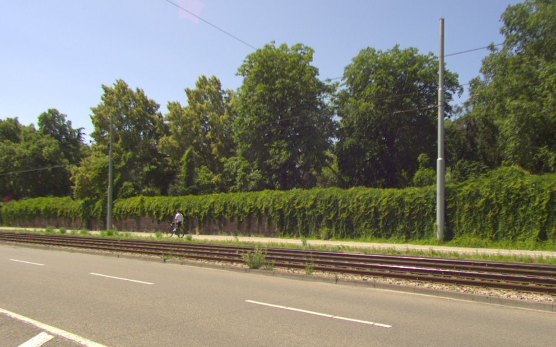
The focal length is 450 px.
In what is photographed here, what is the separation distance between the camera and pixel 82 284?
32.9 ft

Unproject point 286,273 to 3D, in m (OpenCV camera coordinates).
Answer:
(0.22, 2.51, 11.43)

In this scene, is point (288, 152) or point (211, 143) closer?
point (288, 152)

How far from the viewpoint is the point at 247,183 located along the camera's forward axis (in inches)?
1271

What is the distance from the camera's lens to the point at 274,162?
3155 cm

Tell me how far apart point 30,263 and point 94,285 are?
6.95 metres

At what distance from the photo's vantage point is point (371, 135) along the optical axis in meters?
31.1

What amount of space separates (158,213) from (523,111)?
27206 mm

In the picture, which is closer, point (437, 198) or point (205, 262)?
point (205, 262)

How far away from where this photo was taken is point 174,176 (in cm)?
4646

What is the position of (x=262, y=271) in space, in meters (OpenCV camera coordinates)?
(-0.40, 2.56, 11.95)

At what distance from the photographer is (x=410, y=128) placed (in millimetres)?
32735

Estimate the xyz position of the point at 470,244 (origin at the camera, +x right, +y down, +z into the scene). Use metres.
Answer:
(8.43, 3.04, 19.26)

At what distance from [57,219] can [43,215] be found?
3505 millimetres

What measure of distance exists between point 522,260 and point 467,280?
175 inches

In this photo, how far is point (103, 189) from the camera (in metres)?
43.6

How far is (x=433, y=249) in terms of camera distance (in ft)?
62.7

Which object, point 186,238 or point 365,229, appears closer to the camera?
point 365,229

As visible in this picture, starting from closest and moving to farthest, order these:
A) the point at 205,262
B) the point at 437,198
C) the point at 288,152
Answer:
the point at 205,262 → the point at 437,198 → the point at 288,152

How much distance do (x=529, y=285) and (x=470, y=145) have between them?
33.4 m

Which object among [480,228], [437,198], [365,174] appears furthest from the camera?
[365,174]

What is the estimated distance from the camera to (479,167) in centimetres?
3939

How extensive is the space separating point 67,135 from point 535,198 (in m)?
73.8
